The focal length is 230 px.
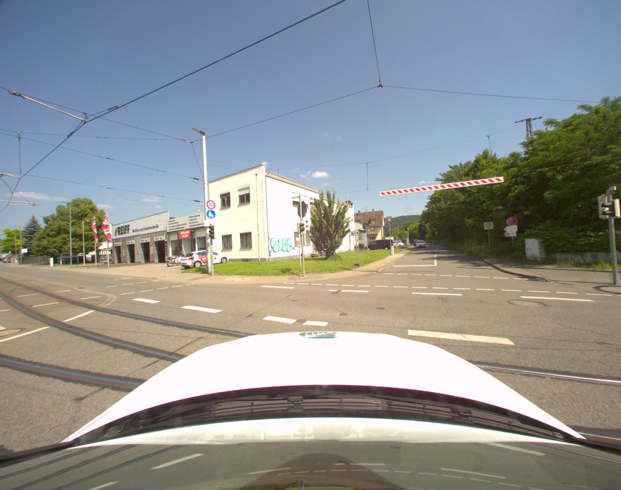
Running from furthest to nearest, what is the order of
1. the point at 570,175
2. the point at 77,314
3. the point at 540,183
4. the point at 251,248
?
the point at 251,248 → the point at 540,183 → the point at 570,175 → the point at 77,314

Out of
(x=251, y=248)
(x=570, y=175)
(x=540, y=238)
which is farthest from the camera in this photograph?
(x=251, y=248)

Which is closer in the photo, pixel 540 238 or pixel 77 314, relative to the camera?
pixel 77 314

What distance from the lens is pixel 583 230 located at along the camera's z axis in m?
13.0

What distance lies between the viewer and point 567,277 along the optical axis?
30.7 ft

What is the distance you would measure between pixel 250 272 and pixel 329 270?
4.75 meters

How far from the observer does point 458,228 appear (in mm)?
43783

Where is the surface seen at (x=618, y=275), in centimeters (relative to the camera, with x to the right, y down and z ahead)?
(1180, 124, 904)

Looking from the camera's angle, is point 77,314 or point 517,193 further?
point 517,193

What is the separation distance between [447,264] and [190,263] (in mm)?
19429

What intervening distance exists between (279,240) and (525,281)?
1795 centimetres

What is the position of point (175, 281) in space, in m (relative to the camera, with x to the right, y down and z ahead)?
(-8.06, 2.17, 13.45)

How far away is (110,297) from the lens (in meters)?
8.93

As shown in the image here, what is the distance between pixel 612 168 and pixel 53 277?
1613 inches

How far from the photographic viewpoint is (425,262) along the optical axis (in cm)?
1782

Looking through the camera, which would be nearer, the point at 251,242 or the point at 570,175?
the point at 570,175

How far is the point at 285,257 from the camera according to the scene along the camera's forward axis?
23238mm

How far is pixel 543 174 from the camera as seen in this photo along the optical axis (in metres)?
14.9

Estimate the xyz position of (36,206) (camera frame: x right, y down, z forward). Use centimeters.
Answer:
(-1770, -235, 1477)

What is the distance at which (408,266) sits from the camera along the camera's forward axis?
1562 cm

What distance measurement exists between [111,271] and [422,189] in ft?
92.9

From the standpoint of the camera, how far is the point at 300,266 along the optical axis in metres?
14.2

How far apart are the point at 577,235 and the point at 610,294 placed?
694 centimetres
